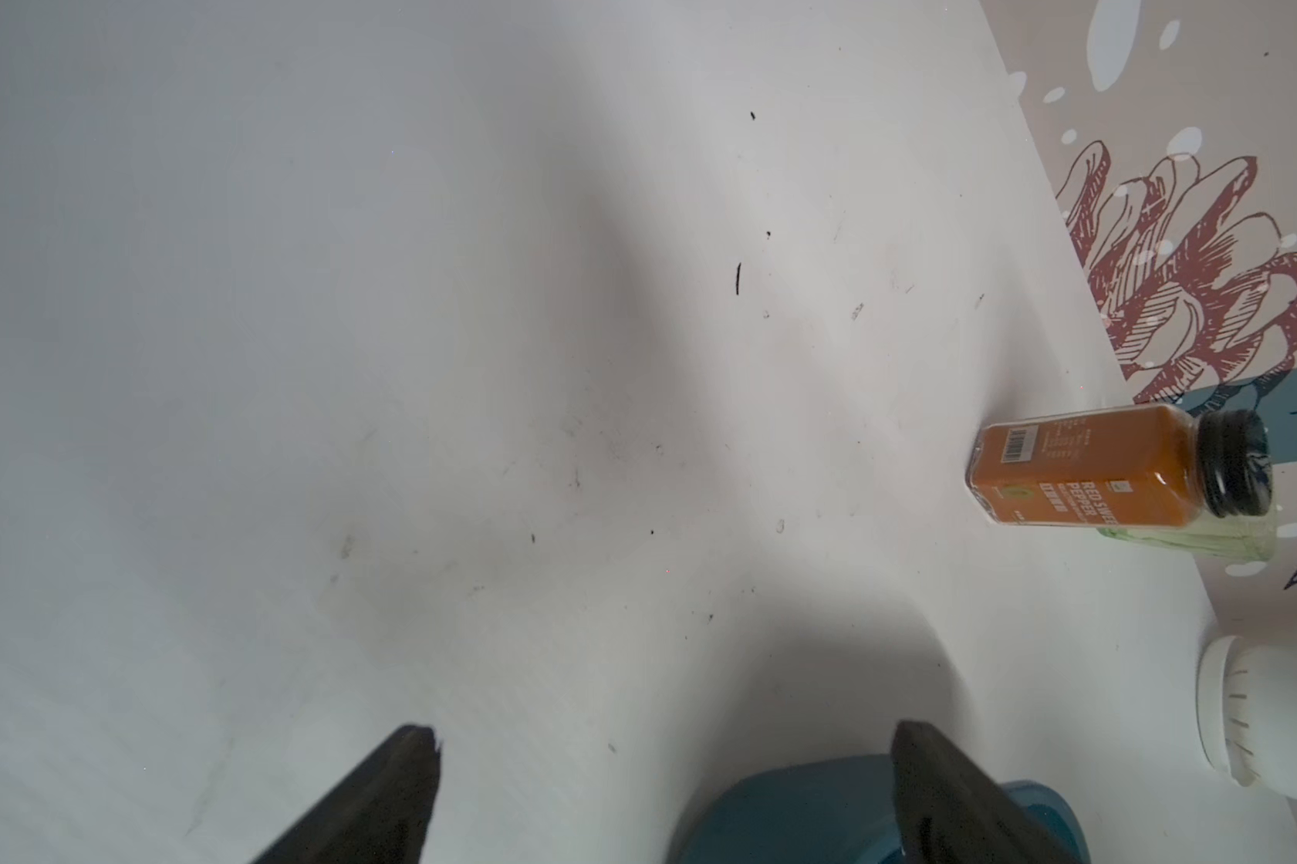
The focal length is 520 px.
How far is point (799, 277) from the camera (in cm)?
23.6
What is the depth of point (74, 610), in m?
0.11
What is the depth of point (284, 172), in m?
0.14
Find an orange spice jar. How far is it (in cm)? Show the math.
Position in the image: (1116, 467)
Edges: (1119, 408), (1119, 525)
Size in pixels = 525 - 408 = 117 px
Physical size ≈ 5.2 cm
Distance = focal length × physical size / size in pixels = 520 × 5.2 / 117 = 23.1 cm
